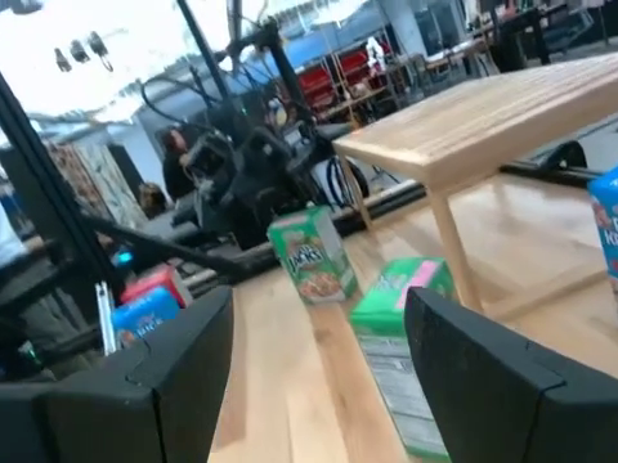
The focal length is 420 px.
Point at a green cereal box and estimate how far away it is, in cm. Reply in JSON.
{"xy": [301, 233], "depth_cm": 53.9}
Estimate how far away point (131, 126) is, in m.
4.206
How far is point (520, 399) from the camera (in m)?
0.061
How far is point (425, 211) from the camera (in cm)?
74.6
